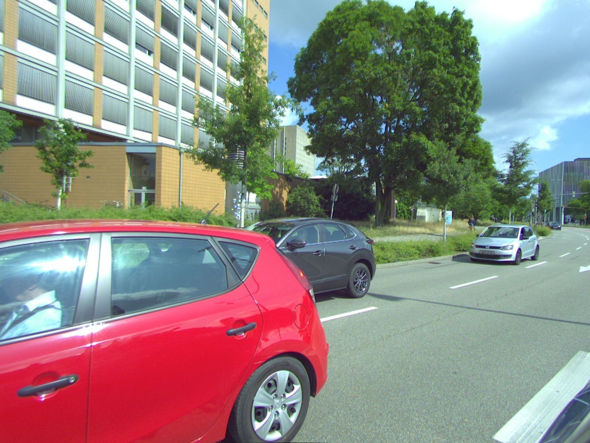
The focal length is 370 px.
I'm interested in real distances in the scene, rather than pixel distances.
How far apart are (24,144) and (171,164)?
10575 millimetres

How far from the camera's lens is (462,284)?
879 cm

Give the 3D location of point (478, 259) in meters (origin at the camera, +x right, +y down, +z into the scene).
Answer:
(7.17, 1.43, 14.41)

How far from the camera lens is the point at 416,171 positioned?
26116mm

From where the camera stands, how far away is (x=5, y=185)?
24.1 m

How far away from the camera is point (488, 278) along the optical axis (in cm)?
989

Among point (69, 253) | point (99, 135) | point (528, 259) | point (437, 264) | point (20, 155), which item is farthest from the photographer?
point (99, 135)

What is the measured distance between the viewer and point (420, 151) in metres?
24.8

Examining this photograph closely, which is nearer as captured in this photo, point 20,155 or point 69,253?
point 69,253

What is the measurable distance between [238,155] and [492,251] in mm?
9869

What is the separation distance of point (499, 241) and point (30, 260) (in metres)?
14.5

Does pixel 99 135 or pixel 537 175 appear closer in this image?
pixel 537 175

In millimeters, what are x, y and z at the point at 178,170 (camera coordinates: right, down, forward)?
(-7129, -3036, 22332)

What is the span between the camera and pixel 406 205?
65.1 meters

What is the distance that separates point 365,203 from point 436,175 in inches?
909

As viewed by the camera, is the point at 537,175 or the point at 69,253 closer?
the point at 69,253

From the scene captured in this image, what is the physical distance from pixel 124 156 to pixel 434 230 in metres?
24.3

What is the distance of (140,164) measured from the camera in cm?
2290

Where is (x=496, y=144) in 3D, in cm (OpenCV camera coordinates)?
(1571, -575, 2872)

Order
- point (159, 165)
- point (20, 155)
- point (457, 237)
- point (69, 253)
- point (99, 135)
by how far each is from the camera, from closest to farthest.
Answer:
point (69, 253) → point (457, 237) → point (159, 165) → point (20, 155) → point (99, 135)

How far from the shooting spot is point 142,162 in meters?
23.1

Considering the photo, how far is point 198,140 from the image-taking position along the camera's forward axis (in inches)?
344

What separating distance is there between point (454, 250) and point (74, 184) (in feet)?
72.0
